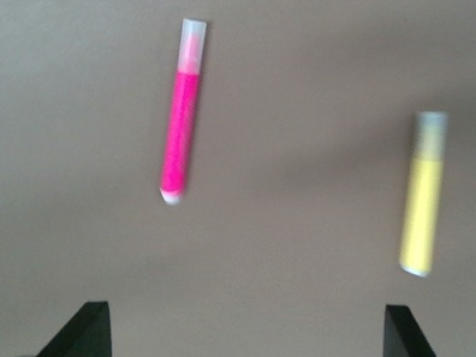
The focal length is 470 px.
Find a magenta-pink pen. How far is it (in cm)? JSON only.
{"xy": [192, 29], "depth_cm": 31.8}
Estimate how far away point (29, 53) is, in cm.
32.0
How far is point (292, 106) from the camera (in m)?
0.337
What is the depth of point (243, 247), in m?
0.370
